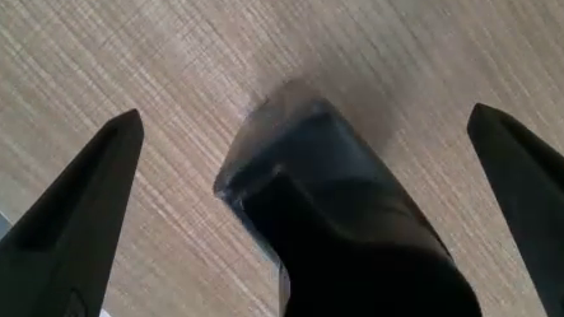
The actual distance between the surface at 220,257 and the surface at 79,125 is close to 93 mm.
The 3D distance between the surface at 211,28 and the surface at 266,17 comes to 24 mm.
The z-distance from the camera to the surface at 79,125 is 191 mm.
From the camera's viewpoint, the closer of the surface at 140,43 and the surface at 220,257 is the surface at 140,43.
The distance between the lens and the surface at 507,85 is 184 mm.
The surface at 140,43 lies at a distance from the surface at 77,45 of about 28 mm.
In camera coordinates, the surface at 266,17 has a depth of 178 mm.
From where the picture was taken, the surface at 211,28 is about 179 mm away.
